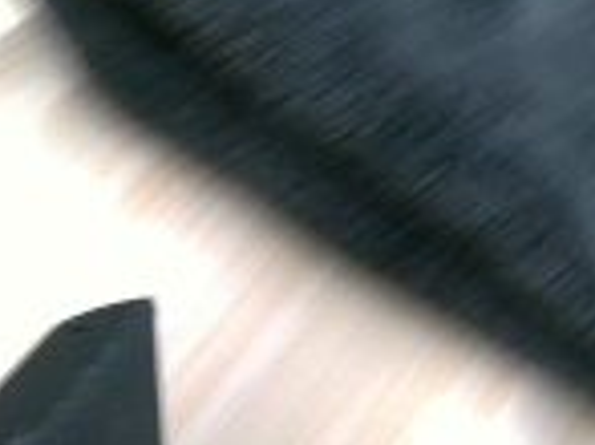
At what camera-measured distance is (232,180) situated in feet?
0.55

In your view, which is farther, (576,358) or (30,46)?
(30,46)

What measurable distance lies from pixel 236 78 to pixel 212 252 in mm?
31

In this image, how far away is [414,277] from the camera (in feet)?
0.51

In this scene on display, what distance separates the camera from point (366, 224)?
0.510 ft

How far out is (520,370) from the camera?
5.77 inches

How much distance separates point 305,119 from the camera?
0.15 metres

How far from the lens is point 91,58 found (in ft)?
0.56

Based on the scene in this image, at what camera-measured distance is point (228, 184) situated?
6.55 inches

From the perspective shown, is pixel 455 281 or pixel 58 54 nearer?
pixel 455 281

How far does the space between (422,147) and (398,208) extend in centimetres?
1.1

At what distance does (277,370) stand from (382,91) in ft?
0.17

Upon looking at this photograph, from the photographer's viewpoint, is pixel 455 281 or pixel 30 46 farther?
pixel 30 46

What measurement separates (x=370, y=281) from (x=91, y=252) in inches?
1.93

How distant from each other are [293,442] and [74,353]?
0.207 feet

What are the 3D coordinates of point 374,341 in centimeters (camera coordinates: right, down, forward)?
(1.3, 2.0, 14.8)

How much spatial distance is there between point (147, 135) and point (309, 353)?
0.181 feet

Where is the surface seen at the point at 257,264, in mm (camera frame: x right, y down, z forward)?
(-7, 8, 156)

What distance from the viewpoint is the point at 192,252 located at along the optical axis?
0.515ft

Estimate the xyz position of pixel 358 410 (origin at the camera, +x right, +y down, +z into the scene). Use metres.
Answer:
(0.010, 0.031, 0.141)

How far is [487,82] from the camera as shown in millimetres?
157
